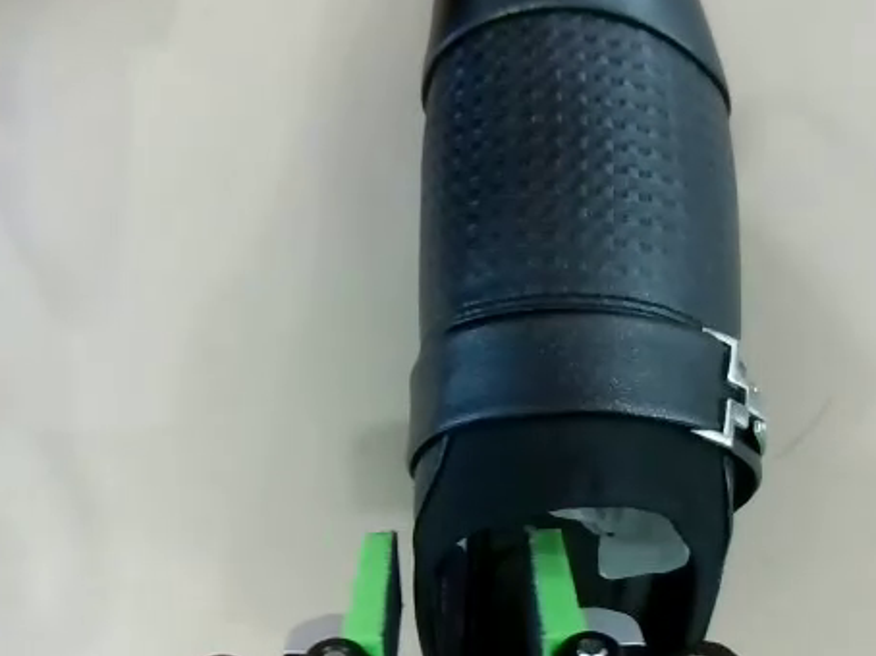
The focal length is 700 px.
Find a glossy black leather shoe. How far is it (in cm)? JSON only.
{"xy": [583, 396], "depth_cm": 13.4}
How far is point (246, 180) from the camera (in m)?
0.218
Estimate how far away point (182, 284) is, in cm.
23.0
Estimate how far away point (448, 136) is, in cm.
16.3
